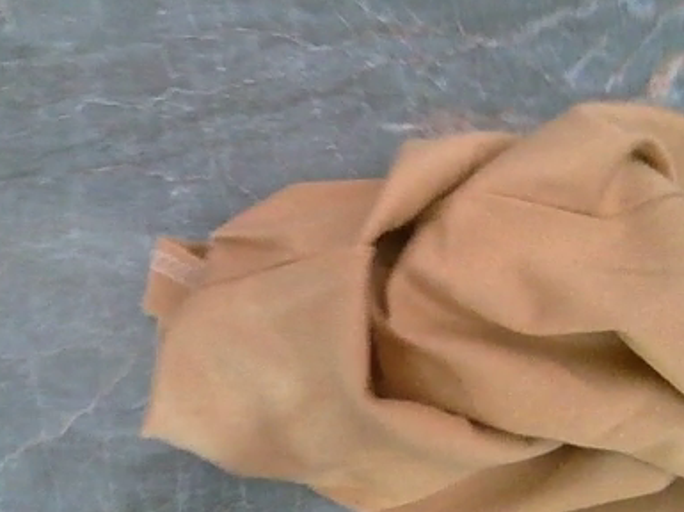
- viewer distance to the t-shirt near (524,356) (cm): 16.6
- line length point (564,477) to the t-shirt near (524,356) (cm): 4.1
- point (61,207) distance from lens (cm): 21.3
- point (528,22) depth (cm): 25.6
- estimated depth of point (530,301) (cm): 16.6
